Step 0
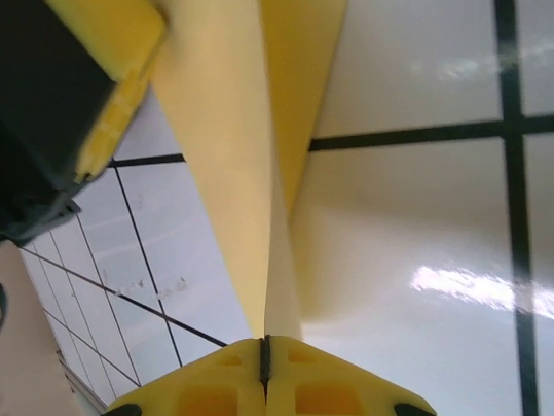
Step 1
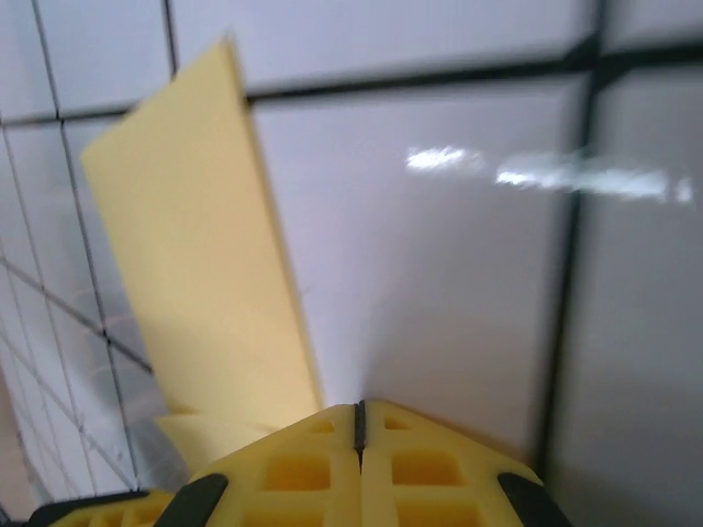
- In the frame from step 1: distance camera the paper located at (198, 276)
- 0.131 metres
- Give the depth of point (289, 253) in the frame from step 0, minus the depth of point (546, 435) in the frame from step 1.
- 0.077 metres
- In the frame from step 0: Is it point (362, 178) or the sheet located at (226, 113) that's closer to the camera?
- point (362, 178)
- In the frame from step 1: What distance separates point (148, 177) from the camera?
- 0.136 metres
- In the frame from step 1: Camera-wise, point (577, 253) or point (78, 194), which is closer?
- point (577, 253)
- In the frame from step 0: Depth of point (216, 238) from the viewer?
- 0.175 metres
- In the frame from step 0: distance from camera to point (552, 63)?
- 0.078 metres
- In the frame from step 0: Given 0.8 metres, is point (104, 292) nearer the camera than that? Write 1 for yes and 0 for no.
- 1
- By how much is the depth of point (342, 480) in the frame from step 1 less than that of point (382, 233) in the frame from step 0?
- 0.056 metres
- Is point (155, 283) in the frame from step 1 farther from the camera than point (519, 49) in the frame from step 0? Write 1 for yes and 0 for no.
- 1
